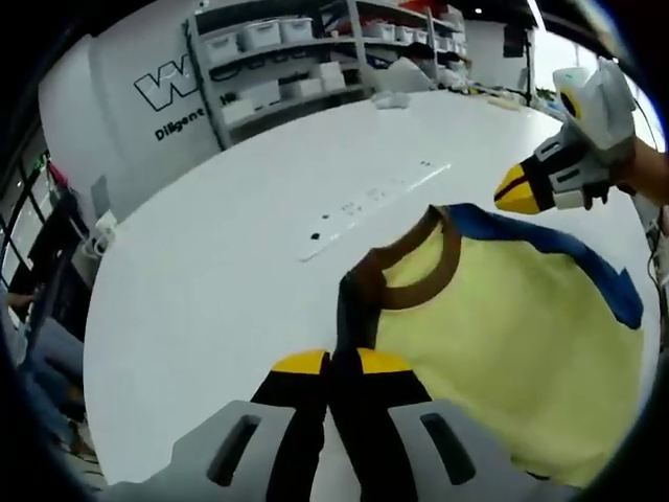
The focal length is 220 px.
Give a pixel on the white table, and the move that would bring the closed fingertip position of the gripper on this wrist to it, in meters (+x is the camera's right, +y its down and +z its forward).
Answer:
[230, 271], offset (-0.121, -0.026, 0.107)

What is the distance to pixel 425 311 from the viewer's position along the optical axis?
0.16 meters

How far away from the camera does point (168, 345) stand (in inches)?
6.72

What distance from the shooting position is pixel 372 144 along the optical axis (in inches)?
16.16

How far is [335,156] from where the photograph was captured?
0.39 meters

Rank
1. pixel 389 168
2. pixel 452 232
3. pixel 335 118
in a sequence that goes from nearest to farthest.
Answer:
pixel 452 232 → pixel 389 168 → pixel 335 118

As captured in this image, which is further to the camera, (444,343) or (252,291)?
(252,291)

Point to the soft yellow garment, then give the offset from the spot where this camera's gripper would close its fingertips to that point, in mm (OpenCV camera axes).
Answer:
(511, 344), offset (139, 24, -1)

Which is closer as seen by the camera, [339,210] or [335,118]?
[339,210]

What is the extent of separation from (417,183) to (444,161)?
0.329ft

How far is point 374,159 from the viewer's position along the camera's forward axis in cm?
36.1

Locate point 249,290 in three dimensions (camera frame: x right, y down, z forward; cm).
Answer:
(-9.0, 4.0, 20.9)

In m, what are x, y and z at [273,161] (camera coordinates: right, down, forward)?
(-0.139, -0.188, 0.432)

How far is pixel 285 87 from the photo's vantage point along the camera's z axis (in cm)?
177.4

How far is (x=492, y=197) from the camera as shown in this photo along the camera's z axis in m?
0.25

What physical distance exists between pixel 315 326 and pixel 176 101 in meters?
2.39

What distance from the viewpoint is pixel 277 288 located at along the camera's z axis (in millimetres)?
206

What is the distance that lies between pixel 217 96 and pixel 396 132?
2120mm

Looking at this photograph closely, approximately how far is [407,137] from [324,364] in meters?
0.47
